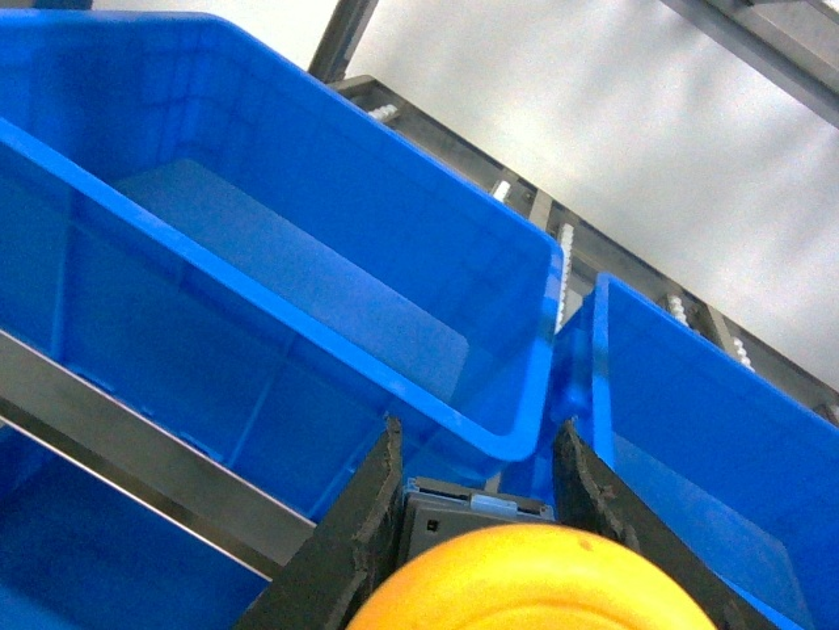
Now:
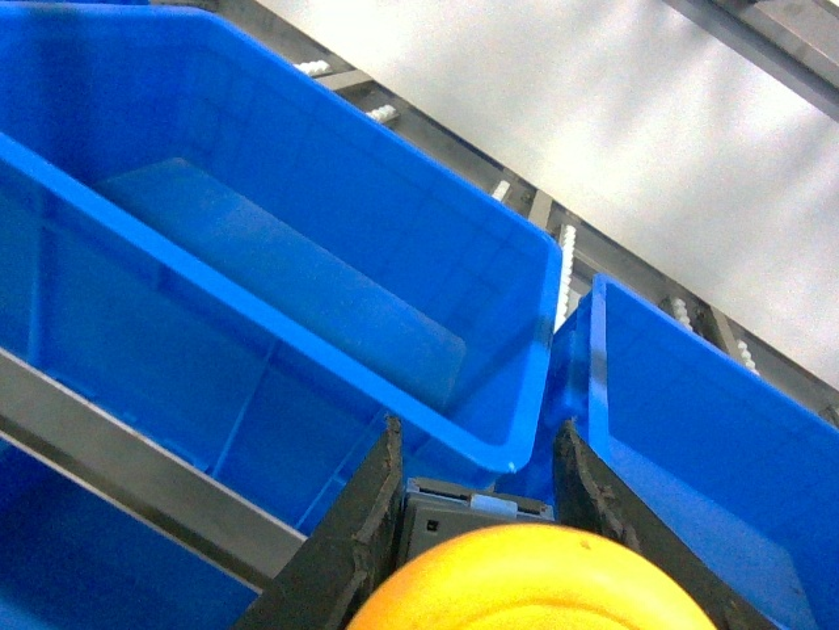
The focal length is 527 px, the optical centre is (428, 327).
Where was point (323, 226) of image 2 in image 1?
[331, 226]
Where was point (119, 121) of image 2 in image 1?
[133, 123]
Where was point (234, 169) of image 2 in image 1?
[243, 170]
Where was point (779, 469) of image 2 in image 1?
[775, 463]
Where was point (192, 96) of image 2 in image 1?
[202, 98]
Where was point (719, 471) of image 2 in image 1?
[717, 466]
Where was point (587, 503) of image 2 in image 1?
on the gripper
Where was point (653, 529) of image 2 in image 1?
on the gripper
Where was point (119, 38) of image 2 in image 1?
[136, 42]
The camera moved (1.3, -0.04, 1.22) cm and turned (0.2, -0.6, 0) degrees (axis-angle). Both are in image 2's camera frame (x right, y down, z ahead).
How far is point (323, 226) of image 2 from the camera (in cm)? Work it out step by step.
In image 1: (331, 226)
Lens distortion: small
With the camera's turn undone = (331, 226) rotated by (-0.2, 0.6, 0) degrees = (337, 228)
Parallax in x = 337 − 323 = 14 px
Pixels from centre = 337 − 428 = -91 px
Depth = (focal length × move right − pixels from centre × move ahead) ÷ parallax = (527 × 1.3 − (-91) × 1.22) ÷ 14 = (685.1 − (-111.02)) ÷ 14 = 796.12 ÷ 14 = 56.9 cm
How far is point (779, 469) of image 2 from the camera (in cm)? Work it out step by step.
In image 1: (775, 463)
Lens distortion: small
With the camera's turn undone = (775, 463) rotated by (-0.2, 0.6, 0) degrees = (783, 466)
Parallax in x = 783 − 779 = 4 px, too small to triangulate
Depth by eye ≈ 59.0 cm
